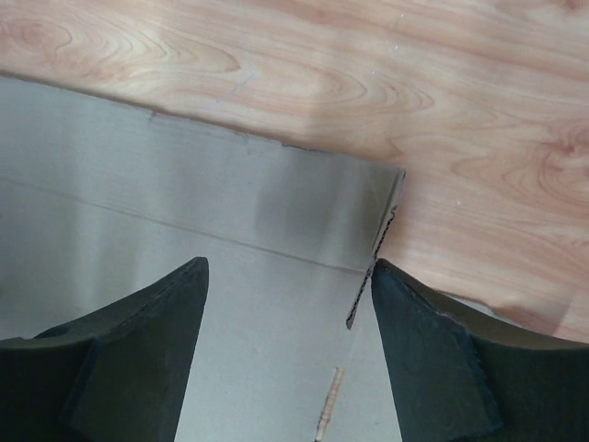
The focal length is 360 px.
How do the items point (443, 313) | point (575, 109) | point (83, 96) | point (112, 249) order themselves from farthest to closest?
point (112, 249) > point (83, 96) > point (575, 109) > point (443, 313)

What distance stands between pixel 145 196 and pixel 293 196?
0.269ft

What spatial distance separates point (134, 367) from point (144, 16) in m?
0.165

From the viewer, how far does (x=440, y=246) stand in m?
0.185

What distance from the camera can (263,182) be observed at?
18.7 centimetres

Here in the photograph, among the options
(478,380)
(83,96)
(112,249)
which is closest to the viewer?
(478,380)

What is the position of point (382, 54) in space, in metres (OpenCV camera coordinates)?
(0.042, -0.076, 0.165)

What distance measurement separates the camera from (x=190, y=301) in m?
0.124

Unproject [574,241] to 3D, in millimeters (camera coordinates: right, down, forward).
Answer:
(141, 11, 176)

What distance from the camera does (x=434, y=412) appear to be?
84mm

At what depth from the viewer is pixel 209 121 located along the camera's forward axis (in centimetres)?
18.2

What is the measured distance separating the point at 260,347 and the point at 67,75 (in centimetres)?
18.3

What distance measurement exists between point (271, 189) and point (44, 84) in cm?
13.3

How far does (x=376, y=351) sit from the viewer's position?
0.204m

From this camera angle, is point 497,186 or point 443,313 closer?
point 443,313

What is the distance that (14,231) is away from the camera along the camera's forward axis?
0.700 ft

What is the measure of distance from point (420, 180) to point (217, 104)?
0.108 meters

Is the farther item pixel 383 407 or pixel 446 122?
pixel 383 407

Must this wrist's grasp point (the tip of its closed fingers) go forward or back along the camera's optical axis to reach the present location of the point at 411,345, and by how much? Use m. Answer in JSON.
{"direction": "back", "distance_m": 0.050}

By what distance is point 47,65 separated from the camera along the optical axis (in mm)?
185

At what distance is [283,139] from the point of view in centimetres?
18.0

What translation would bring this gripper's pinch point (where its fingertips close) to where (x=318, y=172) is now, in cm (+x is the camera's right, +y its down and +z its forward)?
(2.0, -4.3, 3.3)

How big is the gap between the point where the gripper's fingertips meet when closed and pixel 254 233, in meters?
0.049

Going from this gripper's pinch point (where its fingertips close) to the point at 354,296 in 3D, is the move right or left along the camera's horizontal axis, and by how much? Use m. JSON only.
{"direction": "right", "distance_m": 0.041}

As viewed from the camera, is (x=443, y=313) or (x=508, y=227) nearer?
(x=443, y=313)

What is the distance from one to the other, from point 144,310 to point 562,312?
0.673ft

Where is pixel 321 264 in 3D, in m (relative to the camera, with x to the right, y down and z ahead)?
(0.016, 0.025, 0.195)
